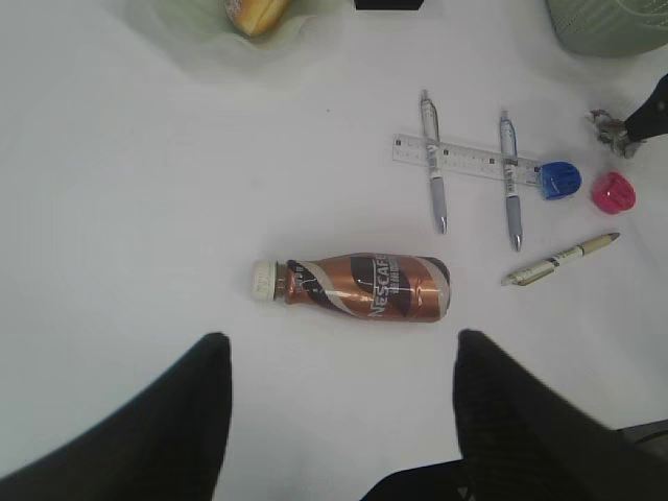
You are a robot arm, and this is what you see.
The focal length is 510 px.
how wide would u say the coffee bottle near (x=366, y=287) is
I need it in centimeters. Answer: 5.1 cm
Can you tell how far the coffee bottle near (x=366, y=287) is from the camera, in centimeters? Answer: 41.3 cm
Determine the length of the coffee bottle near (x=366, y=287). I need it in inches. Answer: 6.4 in
